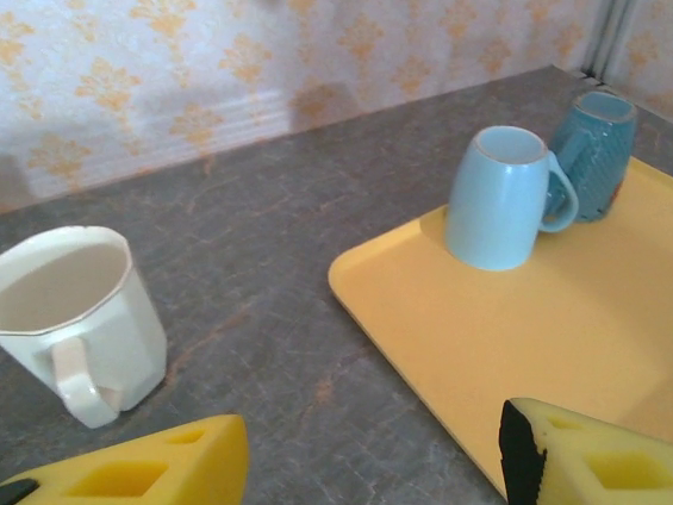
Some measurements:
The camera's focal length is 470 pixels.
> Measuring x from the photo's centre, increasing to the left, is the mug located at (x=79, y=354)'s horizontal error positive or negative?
Positive
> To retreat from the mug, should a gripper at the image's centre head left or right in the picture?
Right
